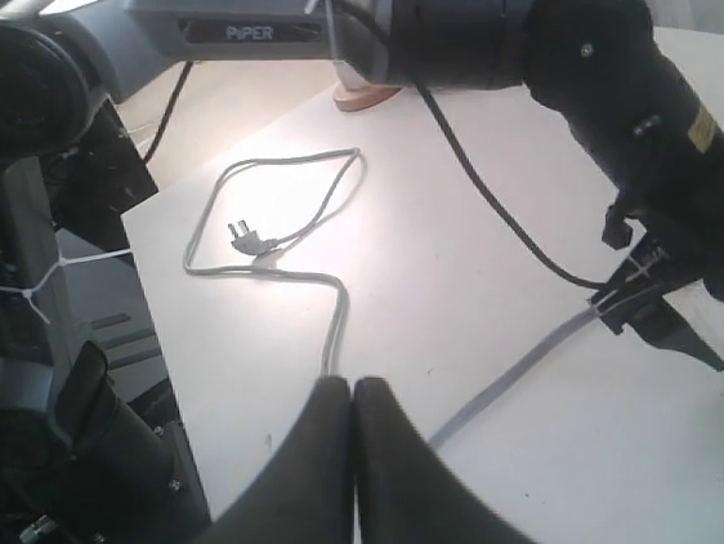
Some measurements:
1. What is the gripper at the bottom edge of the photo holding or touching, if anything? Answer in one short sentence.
It doesn't appear to be holding anything.
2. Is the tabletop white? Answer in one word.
Yes
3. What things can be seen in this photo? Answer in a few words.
Robot arms, a grey power cable with a plug, a white table
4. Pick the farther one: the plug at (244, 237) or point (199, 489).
plug at (244, 237)
